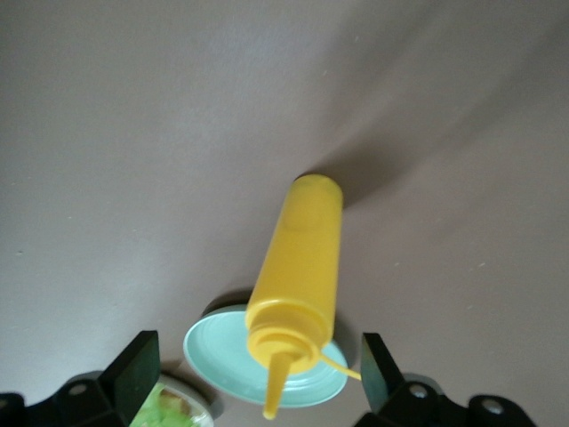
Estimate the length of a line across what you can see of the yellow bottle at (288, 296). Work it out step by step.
Real span ~ 4.6 cm
Endpoints: (253, 293), (335, 300)
Span in the image = sqrt((335 - 253)**2 + (300 - 293)**2) = 82 px
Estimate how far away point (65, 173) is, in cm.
32.4
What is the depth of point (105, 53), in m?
0.251
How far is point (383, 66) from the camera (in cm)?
22.5
